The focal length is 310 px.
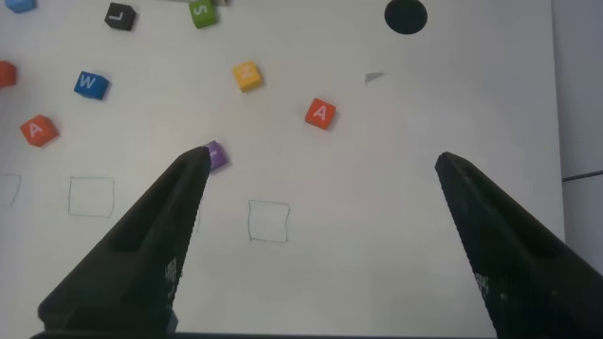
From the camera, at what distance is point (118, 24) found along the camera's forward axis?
1.370 feet

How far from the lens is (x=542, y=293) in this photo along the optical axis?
0.067m

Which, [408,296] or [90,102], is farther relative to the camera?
[90,102]

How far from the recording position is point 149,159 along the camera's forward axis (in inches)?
15.53

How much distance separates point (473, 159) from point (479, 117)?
58 mm

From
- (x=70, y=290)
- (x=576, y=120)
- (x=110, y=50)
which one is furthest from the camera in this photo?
(x=110, y=50)

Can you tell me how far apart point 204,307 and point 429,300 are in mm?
268

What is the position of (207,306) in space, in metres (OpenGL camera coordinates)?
(-0.112, -0.163, -0.362)

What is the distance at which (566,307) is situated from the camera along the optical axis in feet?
0.203

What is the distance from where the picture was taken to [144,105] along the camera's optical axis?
408mm

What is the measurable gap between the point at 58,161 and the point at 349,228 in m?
0.385

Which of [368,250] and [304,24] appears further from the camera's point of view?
[304,24]

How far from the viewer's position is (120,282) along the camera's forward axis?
0.072 meters

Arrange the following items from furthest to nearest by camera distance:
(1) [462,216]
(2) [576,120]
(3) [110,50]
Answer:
1. (3) [110,50]
2. (2) [576,120]
3. (1) [462,216]

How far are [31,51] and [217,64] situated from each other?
26.4cm

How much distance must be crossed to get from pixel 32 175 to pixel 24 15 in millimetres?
237

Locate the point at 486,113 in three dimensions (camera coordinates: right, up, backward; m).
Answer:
(0.244, 0.074, -0.405)

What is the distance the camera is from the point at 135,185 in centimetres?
38.8

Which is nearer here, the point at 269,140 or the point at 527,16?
the point at 269,140

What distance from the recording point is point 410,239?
0.376 meters

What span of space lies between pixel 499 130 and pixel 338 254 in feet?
0.867

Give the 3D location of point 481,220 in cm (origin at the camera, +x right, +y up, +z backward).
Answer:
(5.4, -1.5, -9.2)

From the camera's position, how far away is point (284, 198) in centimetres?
38.5
